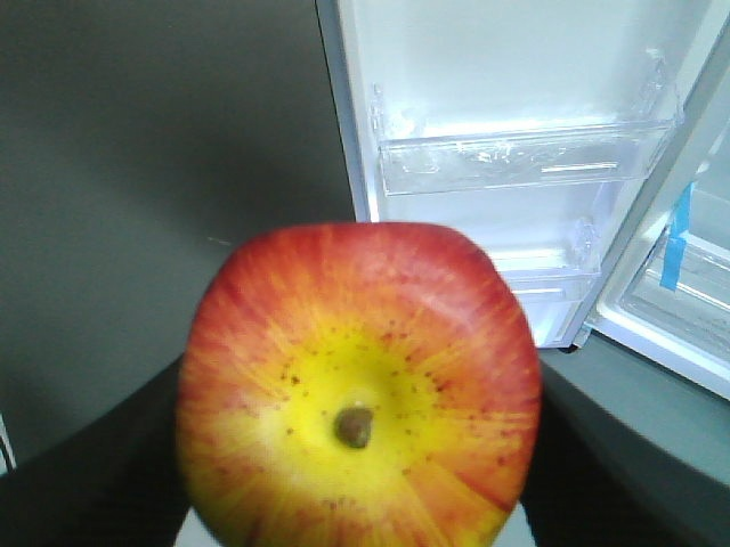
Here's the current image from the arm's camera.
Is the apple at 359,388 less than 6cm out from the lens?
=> No.
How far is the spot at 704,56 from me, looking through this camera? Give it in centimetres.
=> 52.5cm from the camera.
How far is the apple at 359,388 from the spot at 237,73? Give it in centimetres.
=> My estimate is 177.2cm.
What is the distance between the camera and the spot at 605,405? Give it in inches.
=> It's about 44.7in away.
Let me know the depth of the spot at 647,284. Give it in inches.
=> It's roughly 40.2in from the lens.
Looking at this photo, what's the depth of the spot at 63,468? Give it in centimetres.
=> Approximately 7.5cm.
